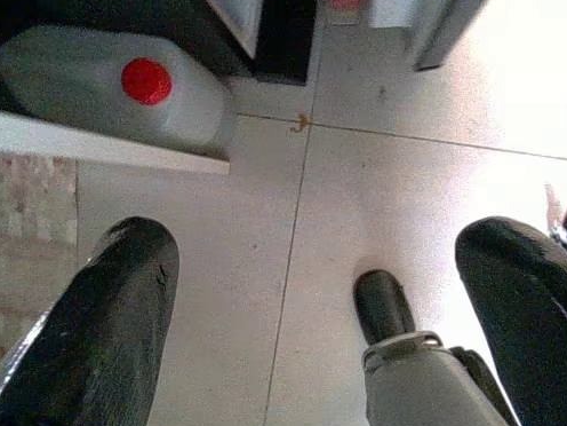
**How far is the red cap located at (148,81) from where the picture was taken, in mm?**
440 millimetres or so.

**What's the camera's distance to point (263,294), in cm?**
It's about 67.5 centimetres away.

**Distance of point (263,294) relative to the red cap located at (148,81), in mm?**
About 352 millimetres apart.

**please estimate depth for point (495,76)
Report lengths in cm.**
About 60.2 centimetres from the camera.

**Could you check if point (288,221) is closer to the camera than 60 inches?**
Yes.

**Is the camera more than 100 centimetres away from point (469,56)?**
No.

